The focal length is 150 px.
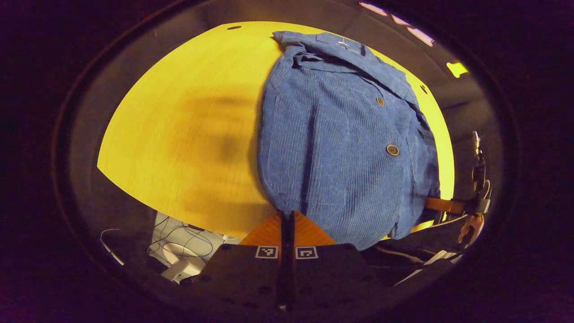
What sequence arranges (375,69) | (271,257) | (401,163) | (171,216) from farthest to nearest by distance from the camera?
(375,69) → (401,163) → (171,216) → (271,257)

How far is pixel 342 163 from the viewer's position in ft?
0.56

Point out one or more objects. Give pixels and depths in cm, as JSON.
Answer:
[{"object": "yellow wooden table", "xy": [179, 134], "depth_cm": 15.6}, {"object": "blue corduroy jacket", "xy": [341, 134], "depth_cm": 17.9}]

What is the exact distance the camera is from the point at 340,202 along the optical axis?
0.16 m

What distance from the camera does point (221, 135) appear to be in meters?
0.17

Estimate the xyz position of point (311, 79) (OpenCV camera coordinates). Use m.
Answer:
(0.038, -0.154, 0.191)

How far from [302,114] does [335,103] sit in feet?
0.20

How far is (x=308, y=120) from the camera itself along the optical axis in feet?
0.57

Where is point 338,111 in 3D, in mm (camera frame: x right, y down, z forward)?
(74, -86, 186)

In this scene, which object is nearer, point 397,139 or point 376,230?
point 376,230

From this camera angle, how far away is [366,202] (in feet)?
0.52

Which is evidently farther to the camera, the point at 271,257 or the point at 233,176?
the point at 233,176

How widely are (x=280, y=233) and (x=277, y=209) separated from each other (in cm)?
4.5

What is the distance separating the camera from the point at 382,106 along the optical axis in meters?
0.20

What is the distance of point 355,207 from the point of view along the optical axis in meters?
0.15

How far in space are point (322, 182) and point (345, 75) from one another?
0.774ft

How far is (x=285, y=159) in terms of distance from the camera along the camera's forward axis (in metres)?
0.16

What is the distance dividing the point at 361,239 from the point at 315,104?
0.717 ft
